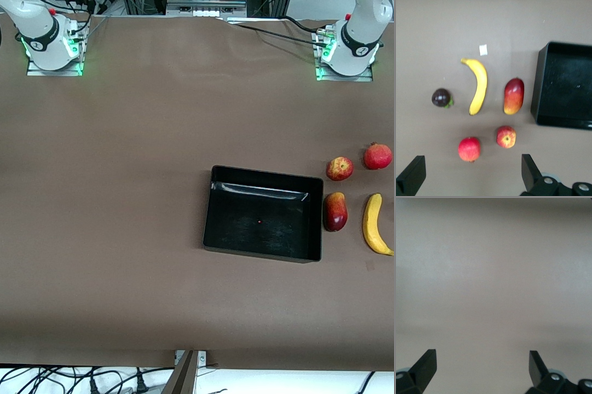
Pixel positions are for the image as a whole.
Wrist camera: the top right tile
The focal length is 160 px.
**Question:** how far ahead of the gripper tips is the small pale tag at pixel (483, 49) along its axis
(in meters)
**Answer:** Roughly 0.391 meters

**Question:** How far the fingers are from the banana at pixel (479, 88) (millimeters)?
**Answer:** Roughly 371 millimeters

